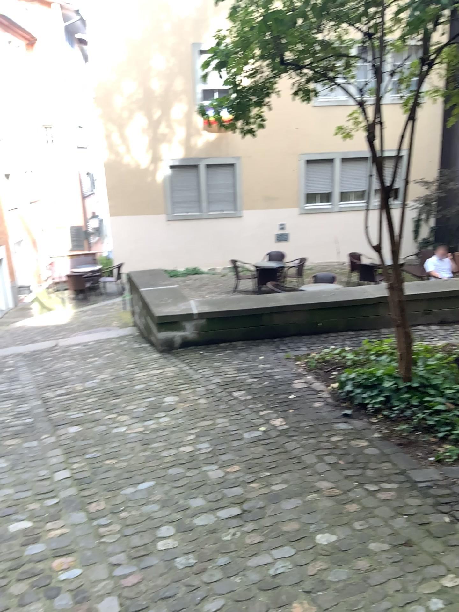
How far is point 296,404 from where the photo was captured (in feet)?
12.3

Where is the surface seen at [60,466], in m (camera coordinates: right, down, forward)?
(-0.99, 0.98, 2.99)

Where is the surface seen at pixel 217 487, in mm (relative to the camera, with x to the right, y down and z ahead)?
(-57, 989, 2678)

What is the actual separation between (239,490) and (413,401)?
1.48 m

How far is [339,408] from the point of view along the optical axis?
3.61 metres

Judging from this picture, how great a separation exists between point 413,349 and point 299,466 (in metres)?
1.92

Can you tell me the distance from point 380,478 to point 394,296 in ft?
4.96

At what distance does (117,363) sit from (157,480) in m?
2.34

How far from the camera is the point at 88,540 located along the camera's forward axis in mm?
2307

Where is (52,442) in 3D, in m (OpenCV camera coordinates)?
(-1.14, 0.93, 3.32)

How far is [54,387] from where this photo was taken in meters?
4.43

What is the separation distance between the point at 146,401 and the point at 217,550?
6.08ft

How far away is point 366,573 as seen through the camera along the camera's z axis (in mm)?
2021

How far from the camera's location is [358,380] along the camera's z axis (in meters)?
3.87

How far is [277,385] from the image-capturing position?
4133 millimetres

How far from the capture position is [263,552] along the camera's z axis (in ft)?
7.11

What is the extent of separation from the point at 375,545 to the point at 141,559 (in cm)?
100

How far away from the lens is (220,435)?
330 centimetres
